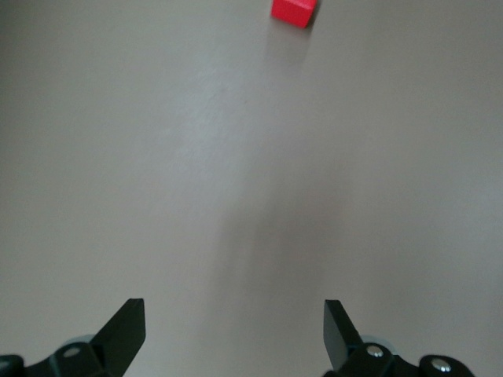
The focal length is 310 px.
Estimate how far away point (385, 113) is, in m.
0.404
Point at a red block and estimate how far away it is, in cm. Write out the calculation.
Pixel: (295, 12)
Edges: (270, 14), (313, 14)
Span in pixels = 313 - 270 = 43 px
Actual span ≈ 5.5 cm
Depth = focal length * actual span / span in pixels = 310 * 5.5 / 43 = 39.7 cm
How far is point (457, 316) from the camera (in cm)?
42.8
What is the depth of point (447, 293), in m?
0.425
